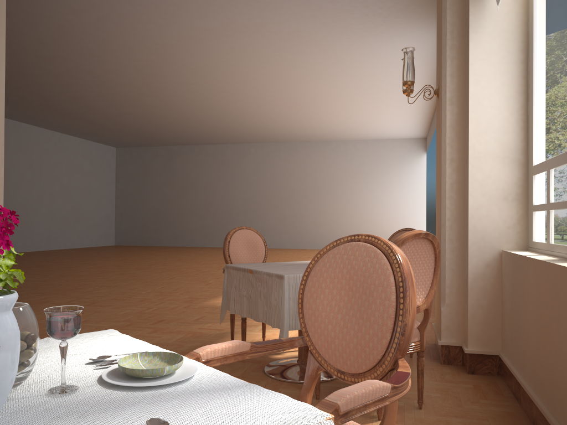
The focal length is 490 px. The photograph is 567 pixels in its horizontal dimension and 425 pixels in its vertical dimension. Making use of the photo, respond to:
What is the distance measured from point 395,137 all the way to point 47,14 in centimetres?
1249

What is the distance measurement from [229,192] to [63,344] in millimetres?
18271

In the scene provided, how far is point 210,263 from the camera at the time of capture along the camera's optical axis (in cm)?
1162

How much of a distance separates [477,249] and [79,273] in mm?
7788

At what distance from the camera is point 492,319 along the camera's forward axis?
3.11 m

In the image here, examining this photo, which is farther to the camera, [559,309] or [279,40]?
[279,40]

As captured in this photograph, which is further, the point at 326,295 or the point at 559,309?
the point at 559,309

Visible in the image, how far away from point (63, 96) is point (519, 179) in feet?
37.6

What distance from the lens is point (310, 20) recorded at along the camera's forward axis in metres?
7.35

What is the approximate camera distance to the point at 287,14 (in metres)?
7.14

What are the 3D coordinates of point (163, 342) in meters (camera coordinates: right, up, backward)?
(-0.95, -0.99, -3.91)

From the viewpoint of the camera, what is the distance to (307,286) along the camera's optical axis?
1.46 meters

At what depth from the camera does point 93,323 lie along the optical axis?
4.63m

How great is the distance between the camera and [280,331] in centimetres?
267

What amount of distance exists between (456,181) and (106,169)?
59.7ft

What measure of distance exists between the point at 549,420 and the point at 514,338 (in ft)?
2.48

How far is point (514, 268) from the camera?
9.07 ft

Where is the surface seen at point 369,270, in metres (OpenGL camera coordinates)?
(0.23, -0.14, -1.31)

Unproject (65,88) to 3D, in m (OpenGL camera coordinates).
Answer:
(-4.98, 2.97, -11.20)

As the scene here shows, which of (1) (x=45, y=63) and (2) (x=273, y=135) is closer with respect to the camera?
(1) (x=45, y=63)

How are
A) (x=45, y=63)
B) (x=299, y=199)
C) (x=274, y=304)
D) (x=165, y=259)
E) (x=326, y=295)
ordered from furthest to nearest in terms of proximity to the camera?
(x=299, y=199), (x=165, y=259), (x=45, y=63), (x=274, y=304), (x=326, y=295)

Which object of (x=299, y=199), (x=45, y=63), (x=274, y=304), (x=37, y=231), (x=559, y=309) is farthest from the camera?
(x=299, y=199)

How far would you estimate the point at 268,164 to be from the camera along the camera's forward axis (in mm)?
18599
